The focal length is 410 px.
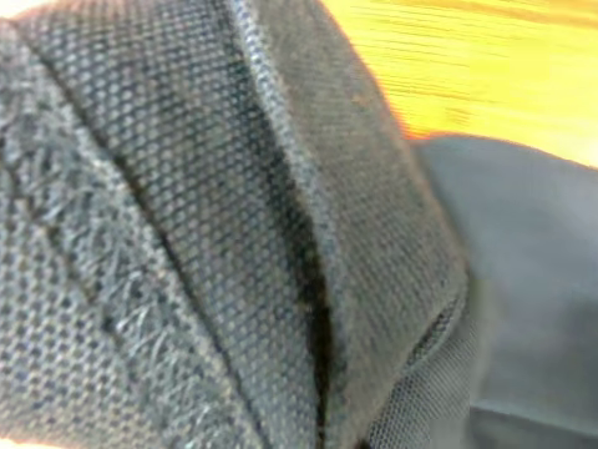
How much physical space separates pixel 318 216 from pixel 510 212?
0.590 ft

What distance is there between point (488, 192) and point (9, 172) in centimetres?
20.9

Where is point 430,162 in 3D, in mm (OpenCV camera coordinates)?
(66, -31, 210)

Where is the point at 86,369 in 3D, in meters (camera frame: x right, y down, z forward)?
(-0.028, 0.019, 0.051)

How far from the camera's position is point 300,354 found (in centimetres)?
6.2

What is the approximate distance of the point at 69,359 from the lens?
50 millimetres

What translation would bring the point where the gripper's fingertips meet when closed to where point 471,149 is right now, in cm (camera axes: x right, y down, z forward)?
(9.4, -7.2, 11.5)

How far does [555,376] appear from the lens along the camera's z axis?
21.1cm

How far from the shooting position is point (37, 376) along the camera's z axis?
0.050 metres

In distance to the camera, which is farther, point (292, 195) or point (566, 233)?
point (566, 233)

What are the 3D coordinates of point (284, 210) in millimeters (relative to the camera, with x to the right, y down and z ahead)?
(-2, -2, 62)

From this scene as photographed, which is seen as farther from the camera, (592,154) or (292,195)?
(592,154)

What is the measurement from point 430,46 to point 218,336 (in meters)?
0.198

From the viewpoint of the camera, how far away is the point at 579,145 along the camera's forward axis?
21.3 cm

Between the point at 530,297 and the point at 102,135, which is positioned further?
the point at 530,297

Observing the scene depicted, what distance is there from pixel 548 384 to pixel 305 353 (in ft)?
0.663

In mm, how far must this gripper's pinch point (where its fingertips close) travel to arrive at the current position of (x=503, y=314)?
157

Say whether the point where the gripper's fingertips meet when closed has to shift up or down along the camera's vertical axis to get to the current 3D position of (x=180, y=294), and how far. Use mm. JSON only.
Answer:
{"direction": "up", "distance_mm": 25}

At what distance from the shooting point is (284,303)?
61 mm

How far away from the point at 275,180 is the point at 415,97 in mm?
168

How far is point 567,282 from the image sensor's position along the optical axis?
0.212m

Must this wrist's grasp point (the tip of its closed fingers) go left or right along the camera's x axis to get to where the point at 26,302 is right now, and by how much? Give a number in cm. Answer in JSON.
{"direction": "left", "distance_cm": 2.6}

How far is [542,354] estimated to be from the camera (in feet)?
0.689

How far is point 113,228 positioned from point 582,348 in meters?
0.239

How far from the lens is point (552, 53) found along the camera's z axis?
20.8cm
